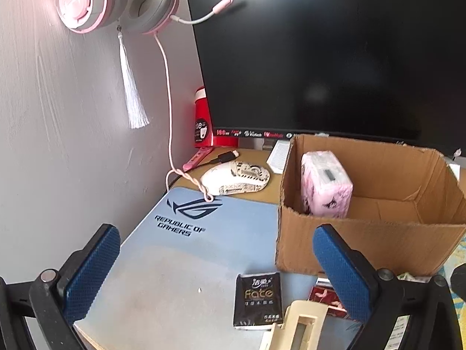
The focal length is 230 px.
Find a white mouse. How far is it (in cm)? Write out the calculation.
Pixel: (235, 176)
Endpoints: (200, 181), (269, 173)
Apparent size = sqrt((269 - 200)^2 + (181 - 173)^2) = 69 px
Physical size: about 11.9 cm
Distance from the camera = focal length * physical size / apparent size = 230 * 11.9 / 69 = 39.7 cm
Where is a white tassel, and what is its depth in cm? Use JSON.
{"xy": [138, 119], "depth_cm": 33.4}
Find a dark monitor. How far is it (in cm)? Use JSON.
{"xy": [375, 27], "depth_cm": 19.4}
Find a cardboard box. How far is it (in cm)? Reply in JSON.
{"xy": [398, 238], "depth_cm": 14.8}
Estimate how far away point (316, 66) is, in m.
0.257
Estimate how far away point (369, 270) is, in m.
0.064
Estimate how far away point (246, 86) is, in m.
0.309
